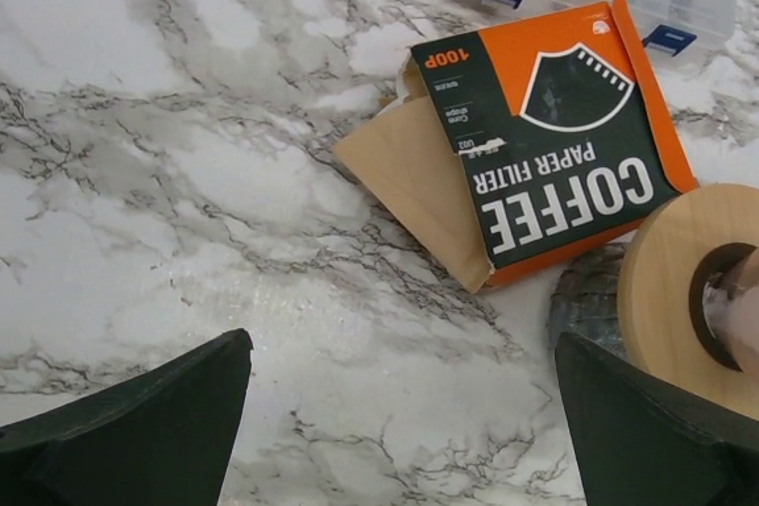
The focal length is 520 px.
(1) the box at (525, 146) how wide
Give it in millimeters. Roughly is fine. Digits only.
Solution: 181
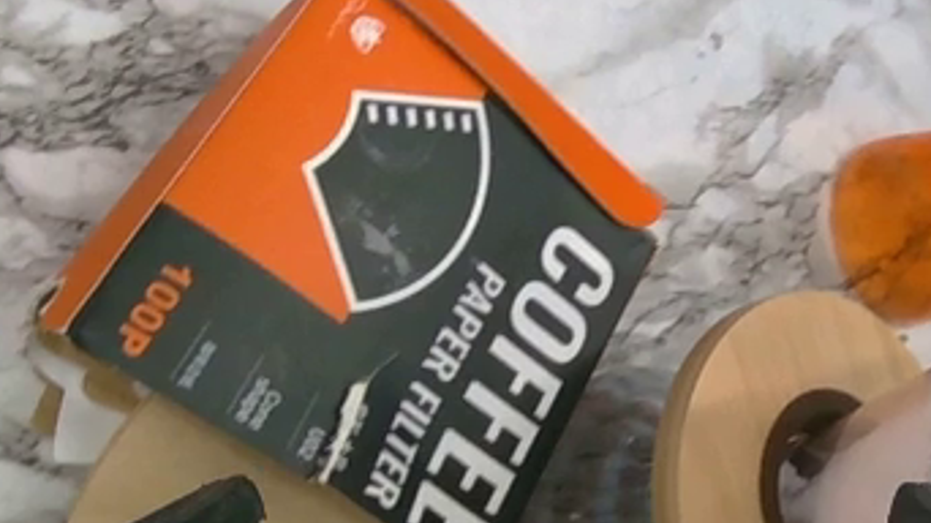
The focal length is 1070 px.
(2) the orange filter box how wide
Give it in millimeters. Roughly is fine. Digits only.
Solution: 136
